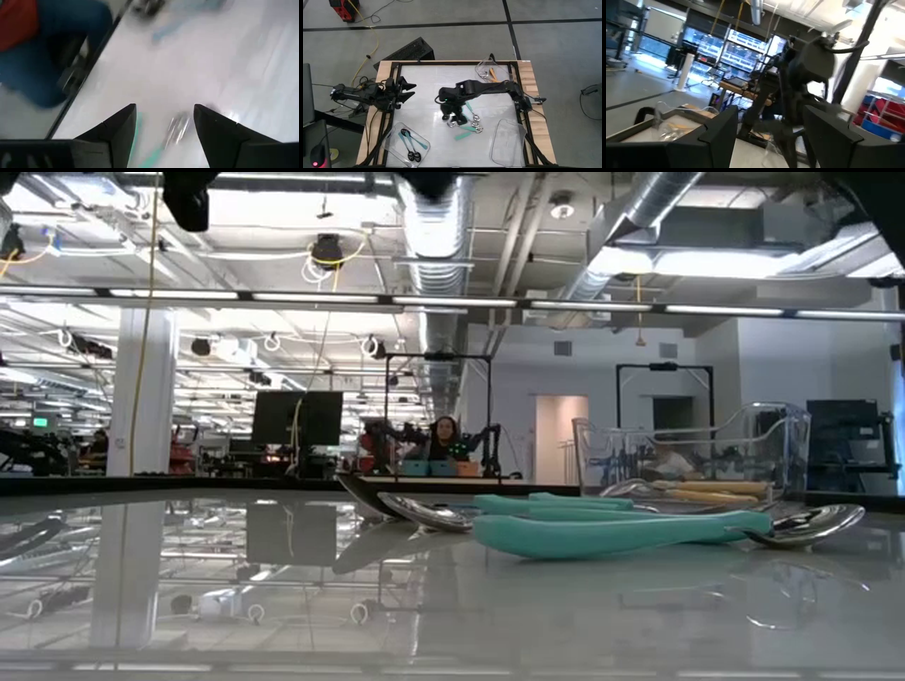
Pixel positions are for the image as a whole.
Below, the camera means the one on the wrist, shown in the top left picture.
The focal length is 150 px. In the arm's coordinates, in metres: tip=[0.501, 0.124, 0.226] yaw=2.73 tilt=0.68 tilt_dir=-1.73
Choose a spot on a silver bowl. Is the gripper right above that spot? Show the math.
Silver bowl: pixel (177, 127)
Spot straight below the gripper: (177, 123)
Gap right in the image ≈ 0.000 m
Gap up in the image ≈ -0.007 m
Image right, in the arm's axes = (cos(yaw), sin(yaw)) = (cos(2.73), sin(2.73)) = (-0.916, 0.400)
Image up, in the arm's axes = (-sin(yaw), cos(yaw)) = (-0.400, -0.916)
Move = gap right * image right + gap up * image up = 0.000 * (-0.916, 0.400) + (-0.007) * (-0.400, -0.916) = (0.003, 0.006) m
Target = tip + move = (0.501, 0.124) + (0.003, 0.006) = (0.504, 0.130) m
Length of the move = sqrt(0.003^2 + 0.006^2) = 0.007 m
Lined up (within 0.02 m)? 0.007 < 0.02, so yes
